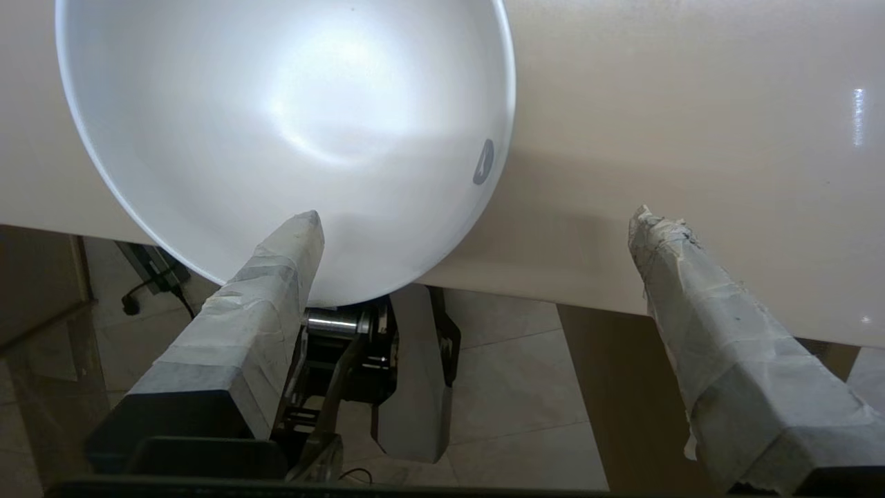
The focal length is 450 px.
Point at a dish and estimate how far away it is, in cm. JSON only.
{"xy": [290, 131], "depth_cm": 15.8}
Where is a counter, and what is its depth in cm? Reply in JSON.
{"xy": [657, 104], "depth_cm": 16.1}
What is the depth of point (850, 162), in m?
0.163
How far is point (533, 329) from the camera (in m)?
1.242
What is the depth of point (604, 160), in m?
0.170
